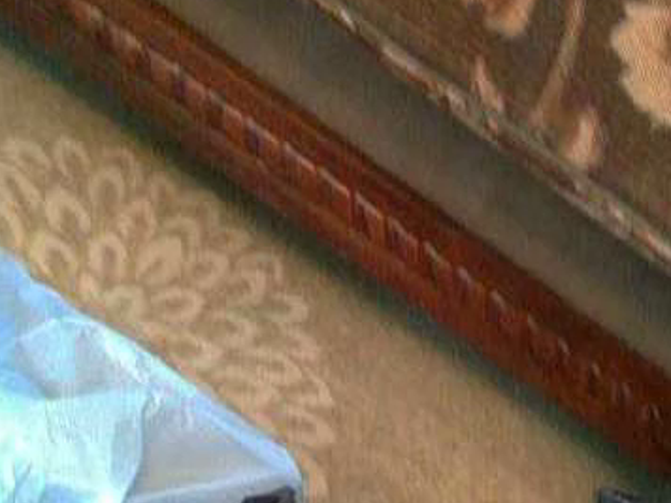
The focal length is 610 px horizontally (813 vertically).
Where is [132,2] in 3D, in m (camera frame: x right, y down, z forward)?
(-0.186, -0.173, 0.613)

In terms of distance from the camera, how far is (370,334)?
0.705 m

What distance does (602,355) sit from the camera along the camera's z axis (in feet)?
2.029

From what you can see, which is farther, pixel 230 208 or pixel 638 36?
pixel 230 208

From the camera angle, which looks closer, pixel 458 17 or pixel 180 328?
pixel 458 17

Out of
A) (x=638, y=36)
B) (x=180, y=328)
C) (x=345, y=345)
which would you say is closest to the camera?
(x=638, y=36)

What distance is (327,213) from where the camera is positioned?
62.7 centimetres

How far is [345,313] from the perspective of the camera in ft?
2.319

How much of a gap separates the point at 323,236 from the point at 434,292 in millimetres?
122

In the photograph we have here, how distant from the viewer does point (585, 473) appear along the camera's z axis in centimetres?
71.0

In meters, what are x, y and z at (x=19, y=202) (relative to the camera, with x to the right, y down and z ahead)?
(-0.294, -0.033, 0.621)

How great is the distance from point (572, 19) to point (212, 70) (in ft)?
1.104

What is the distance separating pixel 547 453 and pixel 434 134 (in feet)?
1.091

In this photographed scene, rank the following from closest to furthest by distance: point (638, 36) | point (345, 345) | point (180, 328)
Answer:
point (638, 36)
point (180, 328)
point (345, 345)

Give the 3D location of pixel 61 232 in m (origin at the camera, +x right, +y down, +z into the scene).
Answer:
(-0.255, -0.012, 0.616)

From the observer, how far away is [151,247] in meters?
0.649

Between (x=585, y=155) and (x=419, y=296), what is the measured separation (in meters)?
0.223

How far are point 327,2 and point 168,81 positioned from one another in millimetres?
209

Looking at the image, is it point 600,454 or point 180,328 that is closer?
point 180,328

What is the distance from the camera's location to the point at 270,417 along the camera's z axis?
1.923 feet

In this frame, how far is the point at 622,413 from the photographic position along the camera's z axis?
633mm

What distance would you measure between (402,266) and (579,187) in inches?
8.00

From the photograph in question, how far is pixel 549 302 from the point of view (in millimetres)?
615
